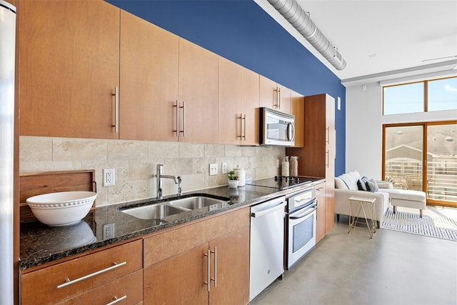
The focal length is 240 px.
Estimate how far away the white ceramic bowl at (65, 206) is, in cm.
114.6
